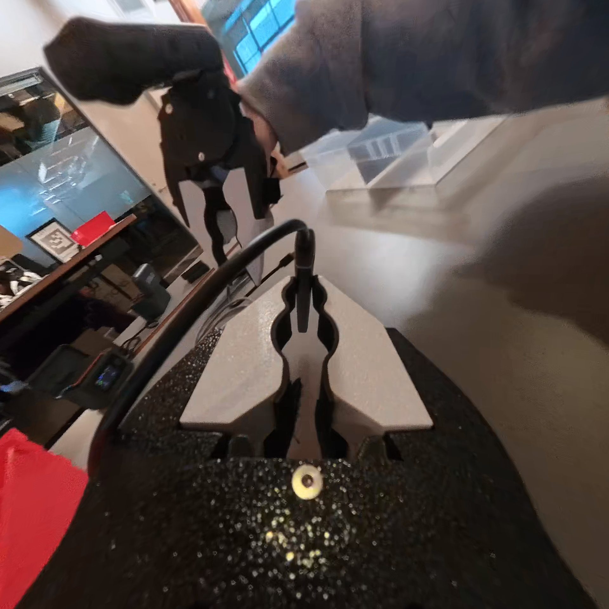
Query: Range to the spot at pixel (441,120)?
Result: 0.229 meters
Query: Where along the depth axis is the spot at pixel (326,406), counting from the camera?
Result: 0.192 meters
Query: Is the grey sleeve located at (379,66) nearer to the camera than the spot at pixel (75,40), or the other way round?
Result: the spot at pixel (75,40)
Query: Work out how far the spot at pixel (60,205) is from the camera's viewpoint.
Result: 2.938 meters
Query: Next, the distance between the grey sleeve located at (379,66) and the spot at pixel (75,40).
Result: 0.191 meters
